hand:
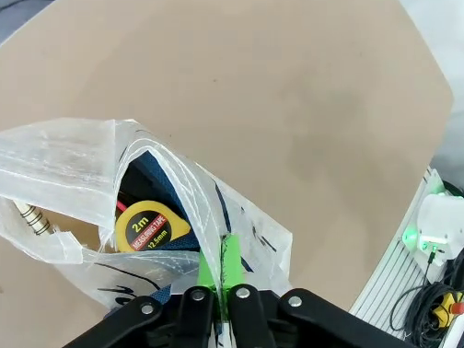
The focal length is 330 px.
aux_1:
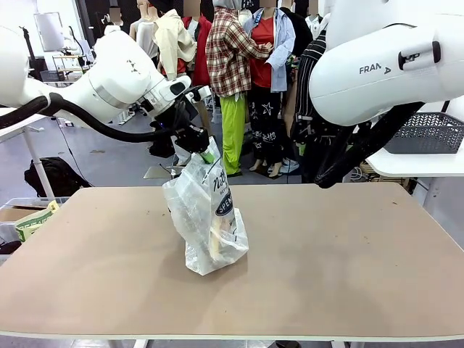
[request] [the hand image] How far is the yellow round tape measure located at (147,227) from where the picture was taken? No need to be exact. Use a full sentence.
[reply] Judging by eye, the yellow round tape measure located at (147,227) is 10 inches from the camera.
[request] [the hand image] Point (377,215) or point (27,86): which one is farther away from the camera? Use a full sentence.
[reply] As for point (377,215) and point (27,86), the farther away is point (377,215).
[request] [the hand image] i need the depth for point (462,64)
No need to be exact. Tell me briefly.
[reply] The camera is separated from point (462,64) by 38 inches.
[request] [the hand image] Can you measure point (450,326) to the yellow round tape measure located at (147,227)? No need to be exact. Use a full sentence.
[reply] Measured in 3D, the distance from point (450,326) to the yellow round tape measure located at (147,227) is 38 inches.
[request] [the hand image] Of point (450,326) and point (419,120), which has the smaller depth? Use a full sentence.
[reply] Between point (450,326) and point (419,120), the lens is nearest to point (419,120).
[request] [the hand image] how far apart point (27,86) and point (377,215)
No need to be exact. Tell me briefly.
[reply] The distance separating point (27,86) and point (377,215) is roughly 20 inches.
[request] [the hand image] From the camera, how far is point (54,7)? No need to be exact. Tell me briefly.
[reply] The camera is separated from point (54,7) by 12 inches.
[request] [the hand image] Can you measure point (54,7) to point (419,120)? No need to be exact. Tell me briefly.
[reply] The estimated distance from point (419,120) to point (54,7) is 24 inches.
